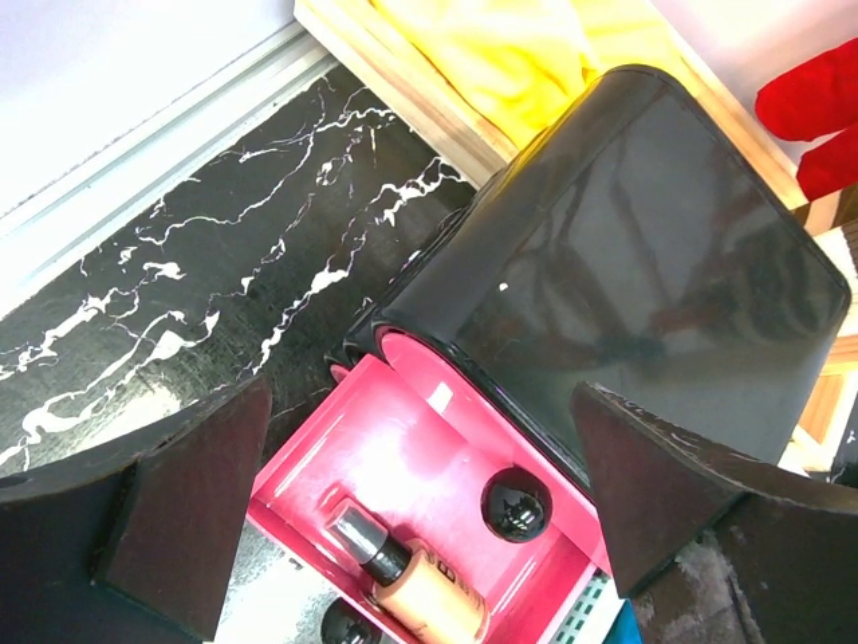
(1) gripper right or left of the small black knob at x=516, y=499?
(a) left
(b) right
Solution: a
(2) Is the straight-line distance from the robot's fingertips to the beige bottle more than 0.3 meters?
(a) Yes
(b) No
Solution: b
